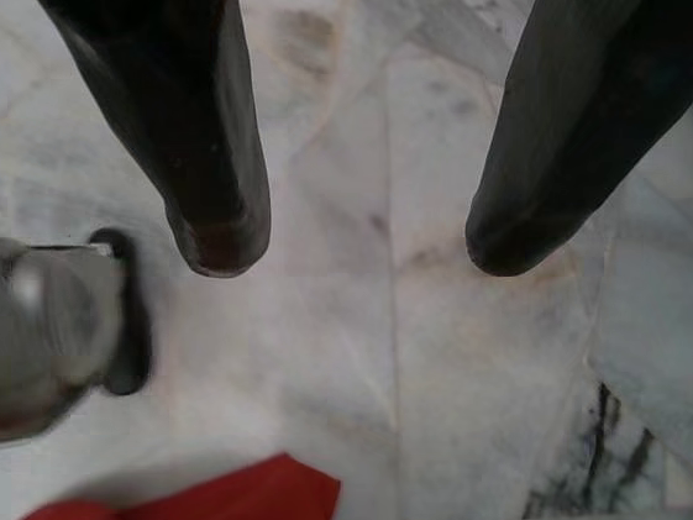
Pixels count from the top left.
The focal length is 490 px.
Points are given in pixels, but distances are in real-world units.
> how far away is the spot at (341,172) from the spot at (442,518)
17 inches.
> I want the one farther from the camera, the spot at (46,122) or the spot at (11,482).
The spot at (46,122).
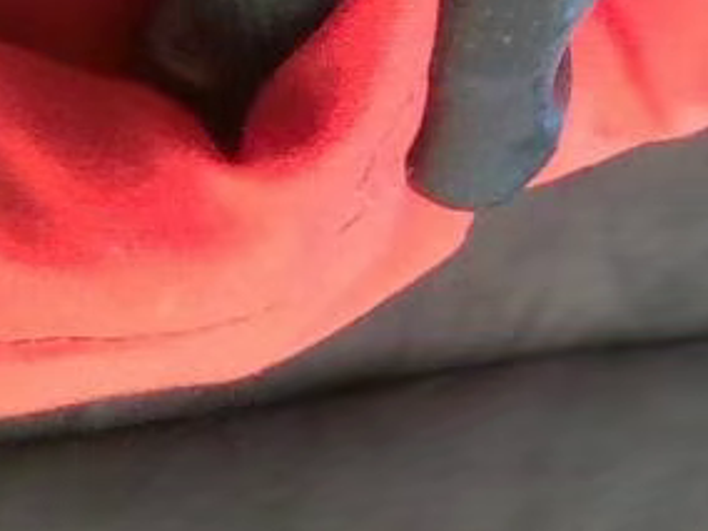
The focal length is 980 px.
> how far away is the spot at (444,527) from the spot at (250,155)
19 inches.
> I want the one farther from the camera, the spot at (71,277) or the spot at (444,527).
The spot at (444,527).
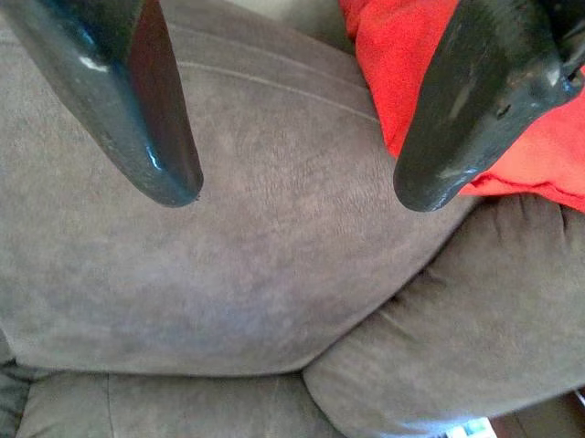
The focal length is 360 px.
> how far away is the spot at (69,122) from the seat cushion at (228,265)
8 inches.
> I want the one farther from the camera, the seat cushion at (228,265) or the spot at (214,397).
The spot at (214,397).
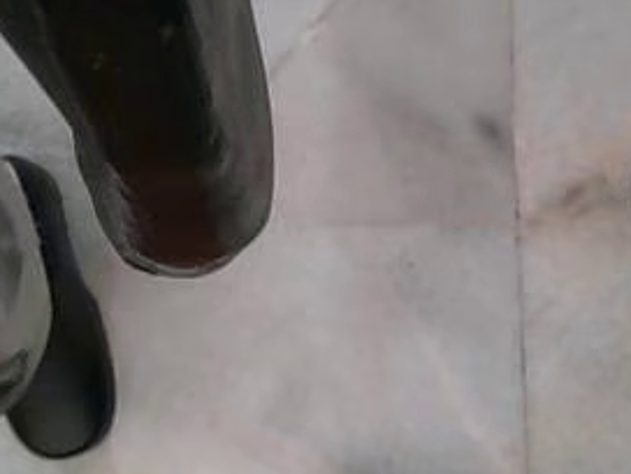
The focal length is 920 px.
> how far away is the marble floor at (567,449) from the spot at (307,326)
7 inches.
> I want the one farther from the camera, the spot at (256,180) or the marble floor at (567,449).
The marble floor at (567,449).
